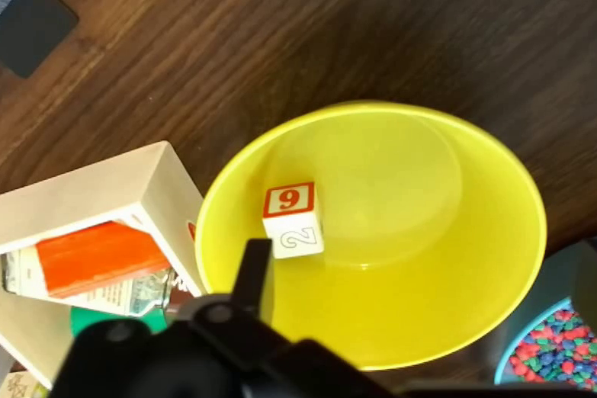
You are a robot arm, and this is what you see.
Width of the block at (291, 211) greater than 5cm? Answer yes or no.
no
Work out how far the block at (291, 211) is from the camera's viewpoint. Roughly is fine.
31cm
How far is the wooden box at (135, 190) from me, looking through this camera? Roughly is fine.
28cm
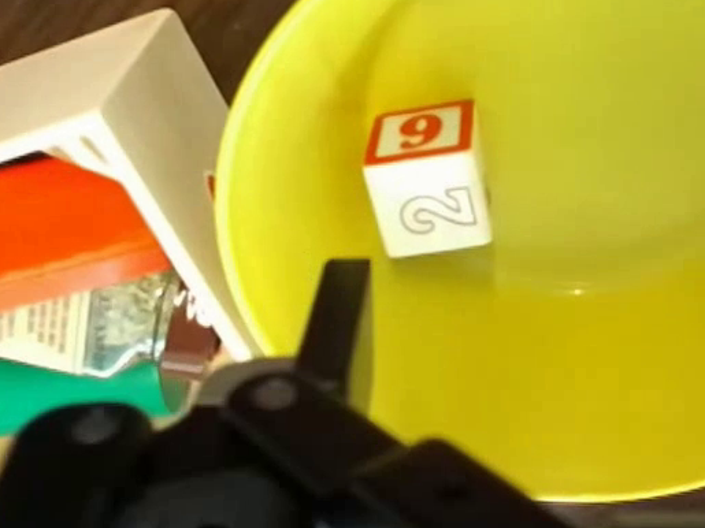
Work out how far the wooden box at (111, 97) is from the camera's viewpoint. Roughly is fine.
23cm
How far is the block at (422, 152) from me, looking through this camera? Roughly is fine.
26cm
